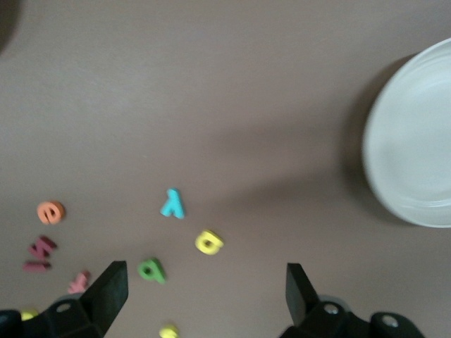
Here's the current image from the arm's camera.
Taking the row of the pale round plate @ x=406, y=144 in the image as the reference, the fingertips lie below it.
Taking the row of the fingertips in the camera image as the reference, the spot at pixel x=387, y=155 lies above it.
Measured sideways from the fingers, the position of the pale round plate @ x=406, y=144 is 21 centimeters to the right.
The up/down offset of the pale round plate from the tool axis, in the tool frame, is 7 centimeters up.
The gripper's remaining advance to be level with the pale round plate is 14 centimeters.
